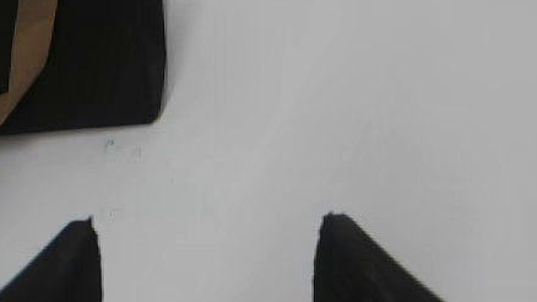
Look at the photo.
Which way, and how far, should the hand shift sideways to be centered on the tan handle @ (37, 10)? In metres, please.

Left 0.11 metres

camera to the tan handle @ (37, 10) distance pls
In metres, please.

0.41 metres

